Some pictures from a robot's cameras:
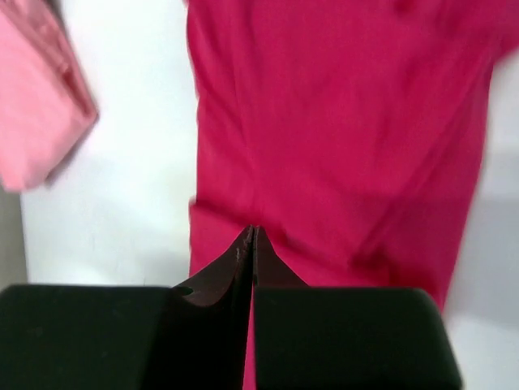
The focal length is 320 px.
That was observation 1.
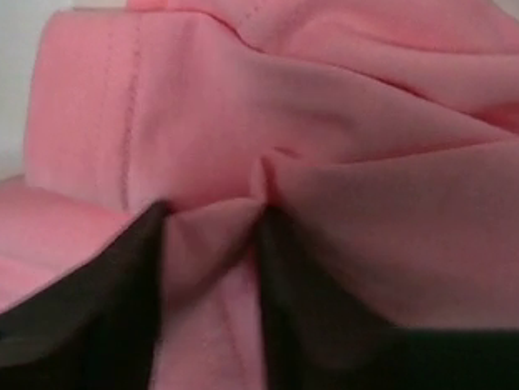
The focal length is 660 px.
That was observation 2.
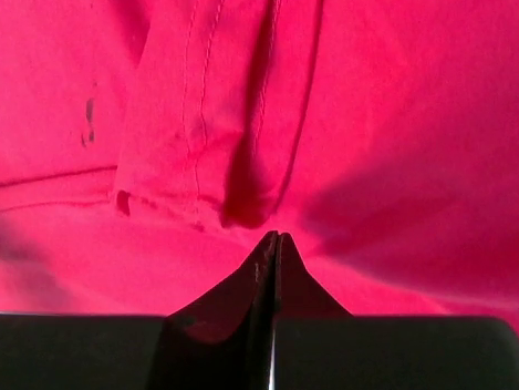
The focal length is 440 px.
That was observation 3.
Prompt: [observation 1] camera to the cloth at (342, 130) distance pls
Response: Around 8.3 inches

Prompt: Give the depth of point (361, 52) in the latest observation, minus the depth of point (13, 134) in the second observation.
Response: -1.8 inches

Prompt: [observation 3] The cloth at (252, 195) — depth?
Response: Around 6.5 inches

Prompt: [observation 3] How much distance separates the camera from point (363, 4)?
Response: Around 4.5 inches

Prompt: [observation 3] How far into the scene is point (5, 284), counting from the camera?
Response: Around 15.4 inches

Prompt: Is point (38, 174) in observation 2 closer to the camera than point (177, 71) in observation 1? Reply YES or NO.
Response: YES

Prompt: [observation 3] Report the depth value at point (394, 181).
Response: Around 5.4 inches

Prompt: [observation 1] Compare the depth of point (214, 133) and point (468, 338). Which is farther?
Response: Point (214, 133)

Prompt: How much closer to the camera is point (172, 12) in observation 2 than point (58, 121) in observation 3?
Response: 3.5 inches

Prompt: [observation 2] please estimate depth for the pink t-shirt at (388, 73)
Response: Around 4.9 inches

